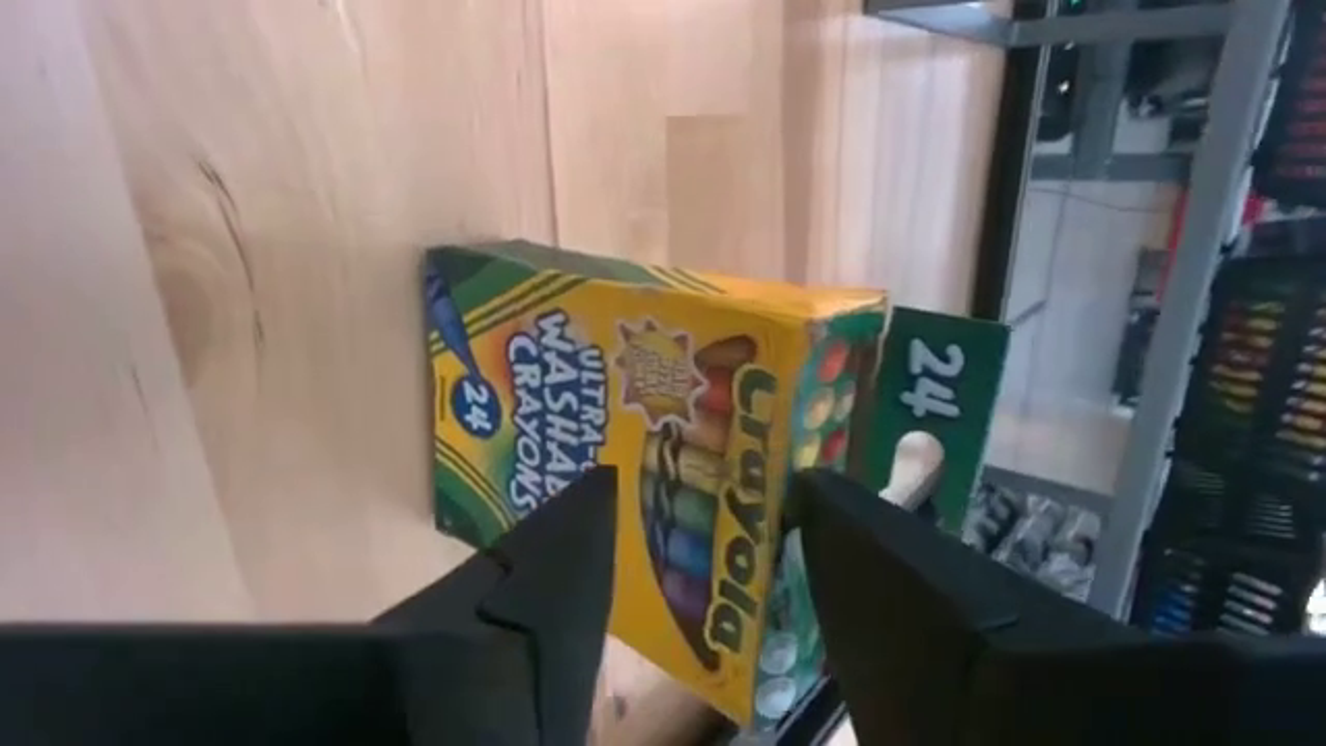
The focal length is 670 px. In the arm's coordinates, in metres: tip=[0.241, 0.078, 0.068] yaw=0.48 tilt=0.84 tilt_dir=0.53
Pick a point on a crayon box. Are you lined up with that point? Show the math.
Crayon box: pixel (674, 374)
Going straight down, the gripper lands at: (722, 491)
Error right in the image ≈ -0.001 m
Error up in the image ≈ 0.017 m
Image right, in the arm's axes = (cos(yaw), sin(yaw)) = (cos(0.48), sin(0.48)) = (0.887, 0.462)
Image up, in the arm's axes = (-sin(yaw), cos(yaw)) = (-0.462, 0.887)
Move = error right × image right + error up × image up = -0.001 × (0.887, 0.462) + 0.017 × (-0.462, 0.887) = (-0.009, 0.015) m
Target = tip + move = (0.241, 0.078) + (-0.009, 0.015) = (0.232, 0.093) m
Distance to move = √((-0.009)² + 0.015²) = 0.017 m
Lined up (within 0.02 m)? 0.017 < 0.02, so yes
